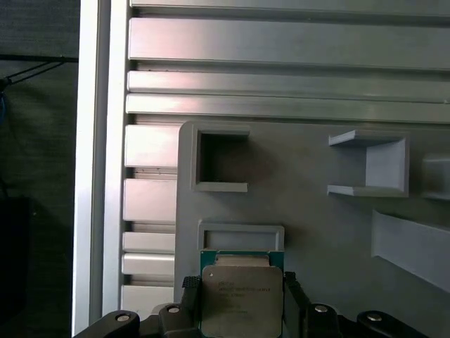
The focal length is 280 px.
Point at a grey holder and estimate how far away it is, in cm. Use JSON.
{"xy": [387, 148], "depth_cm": 17.4}
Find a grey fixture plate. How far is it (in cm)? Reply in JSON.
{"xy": [286, 161], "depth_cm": 19.9}
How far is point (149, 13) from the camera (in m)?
0.210
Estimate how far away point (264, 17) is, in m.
0.208
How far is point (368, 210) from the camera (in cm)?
19.9
